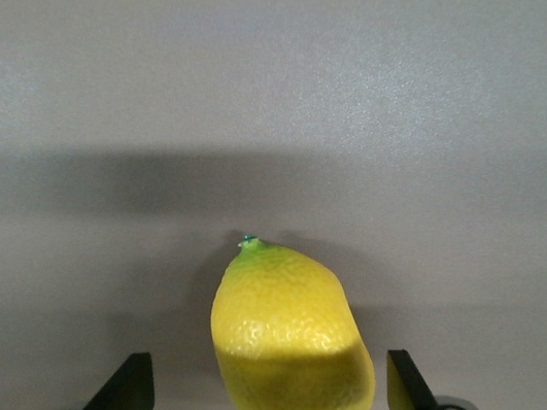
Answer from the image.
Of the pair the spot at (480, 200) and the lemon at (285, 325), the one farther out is the spot at (480, 200).
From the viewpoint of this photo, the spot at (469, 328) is 19.2 cm away.
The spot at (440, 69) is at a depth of 17.4 cm.
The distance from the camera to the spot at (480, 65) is 17.3 cm.
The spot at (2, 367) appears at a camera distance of 20.3 cm.
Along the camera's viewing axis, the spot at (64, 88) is 18.1 cm out.
